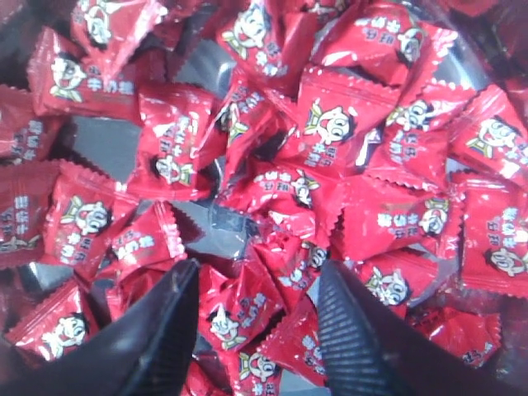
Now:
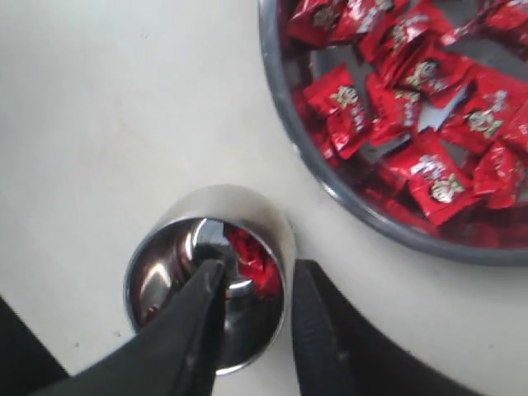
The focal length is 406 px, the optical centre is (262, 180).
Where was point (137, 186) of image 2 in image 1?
out of view
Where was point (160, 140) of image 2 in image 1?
out of view
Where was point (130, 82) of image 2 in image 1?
out of view
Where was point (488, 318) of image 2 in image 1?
out of view
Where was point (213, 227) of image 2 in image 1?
out of view
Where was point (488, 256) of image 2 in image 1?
out of view
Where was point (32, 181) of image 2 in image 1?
out of view
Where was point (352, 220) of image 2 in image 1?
out of view
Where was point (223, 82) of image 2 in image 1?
out of view
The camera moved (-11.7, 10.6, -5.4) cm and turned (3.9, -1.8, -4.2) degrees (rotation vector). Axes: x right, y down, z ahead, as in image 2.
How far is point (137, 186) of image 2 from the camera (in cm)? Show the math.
Same point in image 1: out of view, so can't triangulate
Depth ≈ 24.1 cm
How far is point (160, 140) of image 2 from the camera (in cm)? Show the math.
Same point in image 1: out of view, so can't triangulate
Depth ≈ 23.6 cm
